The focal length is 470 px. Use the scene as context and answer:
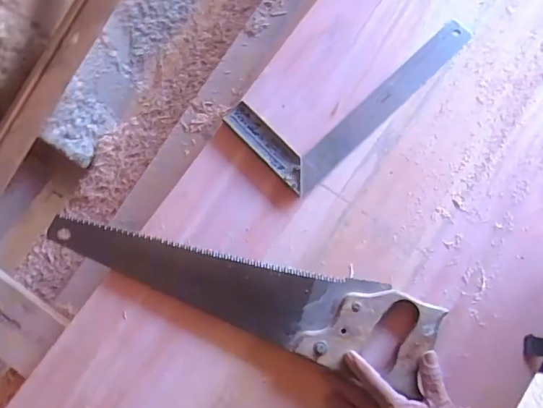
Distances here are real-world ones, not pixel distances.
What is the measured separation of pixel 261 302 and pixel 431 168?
0.293 m

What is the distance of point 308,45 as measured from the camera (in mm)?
687

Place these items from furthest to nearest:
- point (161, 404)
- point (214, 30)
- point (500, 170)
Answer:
point (214, 30) > point (500, 170) > point (161, 404)

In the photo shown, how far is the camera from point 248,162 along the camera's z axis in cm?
65.0

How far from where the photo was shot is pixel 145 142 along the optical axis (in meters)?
0.820

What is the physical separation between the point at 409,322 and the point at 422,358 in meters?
0.044

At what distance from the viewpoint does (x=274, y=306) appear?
0.604 meters

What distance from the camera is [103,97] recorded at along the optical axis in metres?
0.795

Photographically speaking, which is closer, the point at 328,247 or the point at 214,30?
the point at 328,247

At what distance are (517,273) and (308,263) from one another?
0.896 feet

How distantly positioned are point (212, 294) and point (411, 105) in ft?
1.244

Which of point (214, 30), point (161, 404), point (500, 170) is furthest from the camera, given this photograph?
point (214, 30)

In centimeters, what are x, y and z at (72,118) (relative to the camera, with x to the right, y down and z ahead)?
(-30.9, -13.3, 73.6)

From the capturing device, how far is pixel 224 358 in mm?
601

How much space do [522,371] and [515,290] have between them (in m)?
0.100

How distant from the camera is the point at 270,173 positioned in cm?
64.6

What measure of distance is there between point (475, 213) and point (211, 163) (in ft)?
1.190

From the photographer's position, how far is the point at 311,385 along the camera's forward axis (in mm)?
590

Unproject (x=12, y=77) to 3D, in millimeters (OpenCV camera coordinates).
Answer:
(-329, -161, 603)

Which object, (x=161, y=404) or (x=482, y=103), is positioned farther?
(x=482, y=103)

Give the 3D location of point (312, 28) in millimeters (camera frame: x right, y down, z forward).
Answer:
(60, -256, 693)

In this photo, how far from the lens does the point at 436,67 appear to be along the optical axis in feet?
2.244
